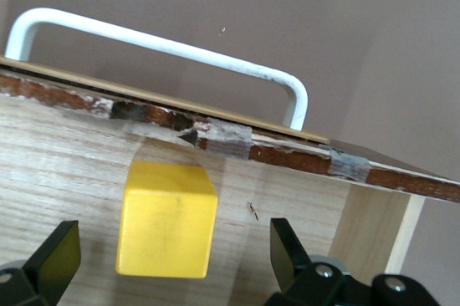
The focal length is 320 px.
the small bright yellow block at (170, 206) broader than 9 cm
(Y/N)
N.
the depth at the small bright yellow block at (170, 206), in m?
Around 0.160 m.
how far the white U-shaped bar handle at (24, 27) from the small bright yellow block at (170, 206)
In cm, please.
Around 11.5 cm.
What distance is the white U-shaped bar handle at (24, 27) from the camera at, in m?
Around 0.161 m.
